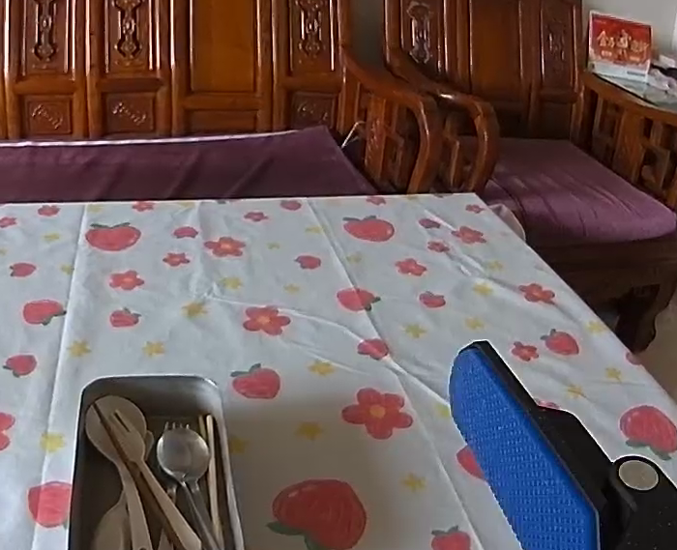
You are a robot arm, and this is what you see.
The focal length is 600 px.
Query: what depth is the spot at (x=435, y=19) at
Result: around 1.57 m
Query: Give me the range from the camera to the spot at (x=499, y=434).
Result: around 0.10 m
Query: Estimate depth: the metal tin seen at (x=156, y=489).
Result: around 0.45 m
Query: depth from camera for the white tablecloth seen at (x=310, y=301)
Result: around 0.74 m
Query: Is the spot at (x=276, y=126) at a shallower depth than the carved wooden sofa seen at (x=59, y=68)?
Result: no
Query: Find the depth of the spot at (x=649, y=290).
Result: around 1.45 m
